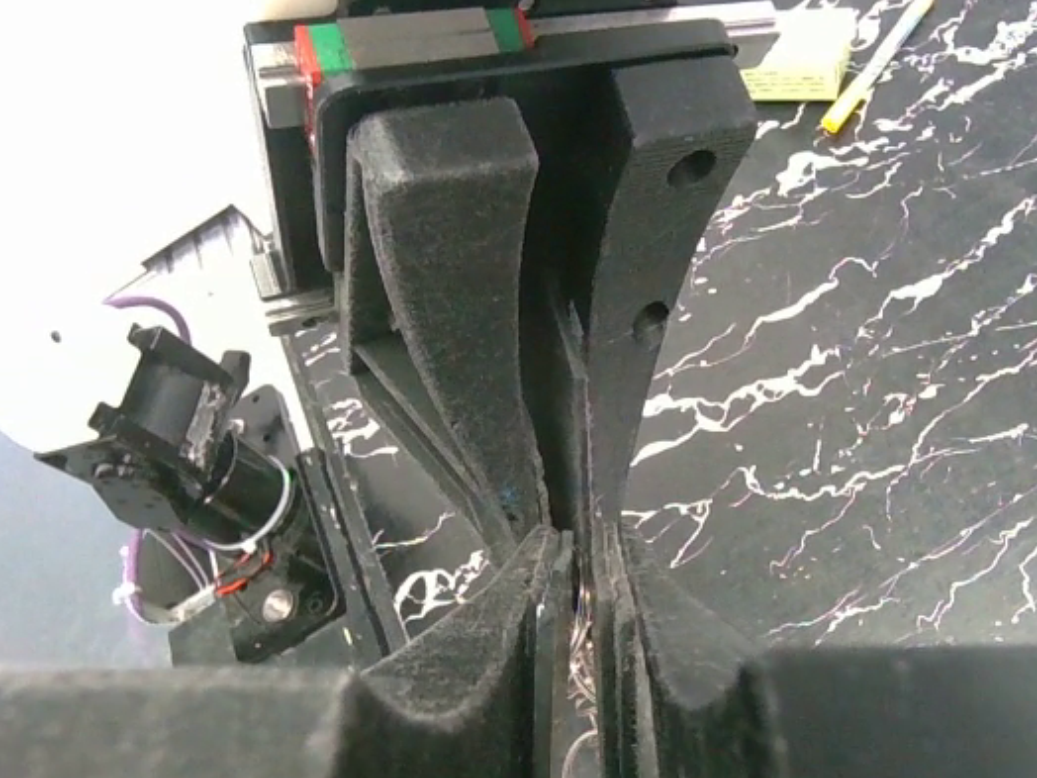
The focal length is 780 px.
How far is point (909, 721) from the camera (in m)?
0.03
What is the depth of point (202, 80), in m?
0.59
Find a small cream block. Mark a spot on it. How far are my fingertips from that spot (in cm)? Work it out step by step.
Where the fingertips would meet: at (556, 526), depth ~ 14.9 cm
Small cream block: at (802, 70), depth ~ 51.1 cm
Forward = object depth - fingertip depth = 51.1 - 14.9 = 36.2 cm
Right of the fingertips ~ 14.2 cm
Down from the fingertips ~ -26.0 cm
Straight-line distance = sqrt(forward**2 + right**2 + down**2) = sqrt(36.2**2 + 14.2**2 + (-26.0)**2) = 46.8 cm
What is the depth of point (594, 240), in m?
0.12
